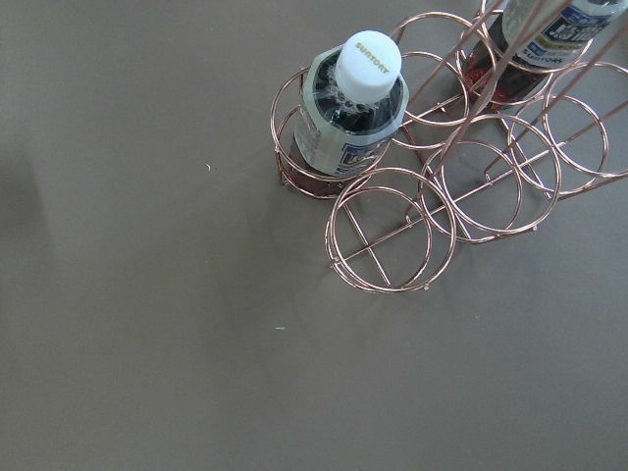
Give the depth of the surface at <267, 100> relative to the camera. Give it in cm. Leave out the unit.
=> 43.7
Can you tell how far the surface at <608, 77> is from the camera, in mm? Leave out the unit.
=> 456
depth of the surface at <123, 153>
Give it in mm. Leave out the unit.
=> 425
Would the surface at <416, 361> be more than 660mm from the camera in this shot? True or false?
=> false
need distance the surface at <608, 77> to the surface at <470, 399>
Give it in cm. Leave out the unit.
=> 34.8
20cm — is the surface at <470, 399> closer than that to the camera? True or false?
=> false
